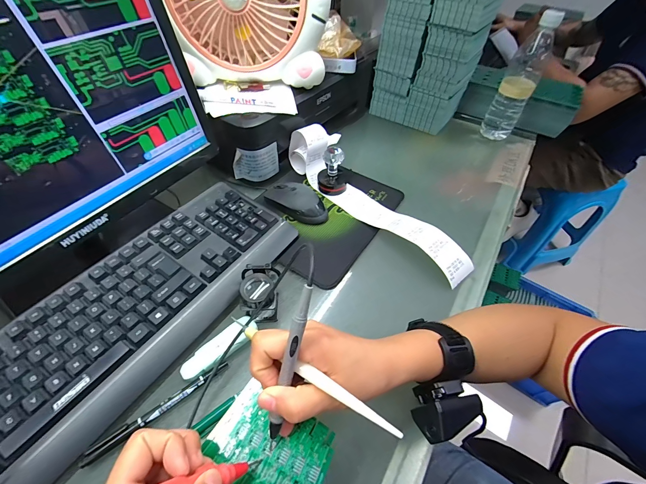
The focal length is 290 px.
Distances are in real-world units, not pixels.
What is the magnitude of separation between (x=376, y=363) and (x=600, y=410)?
20.3 cm

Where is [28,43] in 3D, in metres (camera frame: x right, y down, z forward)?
(-0.269, -0.181, 0.262)

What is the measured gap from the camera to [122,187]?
1.214 ft

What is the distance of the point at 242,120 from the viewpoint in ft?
1.442

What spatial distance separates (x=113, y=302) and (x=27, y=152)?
0.564ft

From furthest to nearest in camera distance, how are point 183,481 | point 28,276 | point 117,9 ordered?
point 28,276 > point 117,9 > point 183,481

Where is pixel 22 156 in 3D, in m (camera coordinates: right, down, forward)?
(-0.296, -0.084, 0.283)

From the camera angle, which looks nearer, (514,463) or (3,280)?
(3,280)

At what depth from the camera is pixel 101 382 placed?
28.0cm

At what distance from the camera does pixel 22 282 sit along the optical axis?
1.150ft

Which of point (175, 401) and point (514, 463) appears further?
point (514, 463)

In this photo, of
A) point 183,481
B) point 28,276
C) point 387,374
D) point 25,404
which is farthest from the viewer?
point 28,276

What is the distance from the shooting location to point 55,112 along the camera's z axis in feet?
0.959

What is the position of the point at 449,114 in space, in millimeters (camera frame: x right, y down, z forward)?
(288, -289, 651)

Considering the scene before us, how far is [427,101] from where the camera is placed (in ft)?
2.040

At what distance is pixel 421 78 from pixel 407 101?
0.056m

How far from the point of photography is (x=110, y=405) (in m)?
0.276

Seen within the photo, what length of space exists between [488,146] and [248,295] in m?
0.622

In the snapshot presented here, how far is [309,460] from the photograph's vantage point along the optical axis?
0.225 meters

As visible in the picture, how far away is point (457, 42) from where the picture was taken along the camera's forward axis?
1.736ft

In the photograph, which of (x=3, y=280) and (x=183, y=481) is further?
(x=3, y=280)

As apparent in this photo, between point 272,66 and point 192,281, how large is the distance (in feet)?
1.196

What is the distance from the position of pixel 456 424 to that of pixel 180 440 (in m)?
0.219
